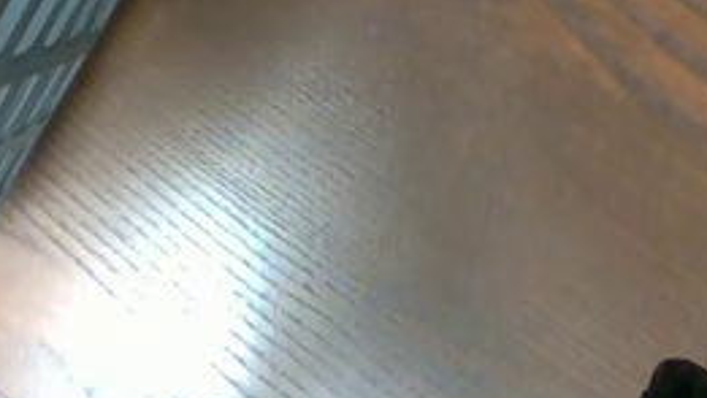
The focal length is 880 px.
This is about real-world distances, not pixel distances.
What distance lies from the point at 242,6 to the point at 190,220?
0.089m

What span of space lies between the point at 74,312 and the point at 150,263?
0.137ft

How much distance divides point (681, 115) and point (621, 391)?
10.4 cm

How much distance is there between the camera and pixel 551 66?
13.07 inches

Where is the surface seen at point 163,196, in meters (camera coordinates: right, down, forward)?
(-0.078, -0.001, 0.357)

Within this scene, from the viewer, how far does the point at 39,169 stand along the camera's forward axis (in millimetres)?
361

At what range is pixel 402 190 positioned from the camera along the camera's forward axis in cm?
34.7

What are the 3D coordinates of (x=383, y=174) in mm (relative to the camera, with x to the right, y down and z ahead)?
(10, -10, 346)

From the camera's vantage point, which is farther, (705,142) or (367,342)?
(367,342)

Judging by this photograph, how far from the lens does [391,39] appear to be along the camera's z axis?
33.5 cm

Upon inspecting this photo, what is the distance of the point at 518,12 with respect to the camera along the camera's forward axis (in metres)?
0.329

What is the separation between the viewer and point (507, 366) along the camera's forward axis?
356 millimetres

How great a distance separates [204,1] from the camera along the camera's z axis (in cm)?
33.9

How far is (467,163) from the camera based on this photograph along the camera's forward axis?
34.2 centimetres

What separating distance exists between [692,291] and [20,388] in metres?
0.273

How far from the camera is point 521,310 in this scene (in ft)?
1.152

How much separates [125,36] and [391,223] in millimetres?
129

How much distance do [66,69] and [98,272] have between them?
0.099 m

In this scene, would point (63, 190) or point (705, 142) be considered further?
point (63, 190)

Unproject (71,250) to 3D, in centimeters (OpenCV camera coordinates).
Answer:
(-12.0, 2.2, 36.6)
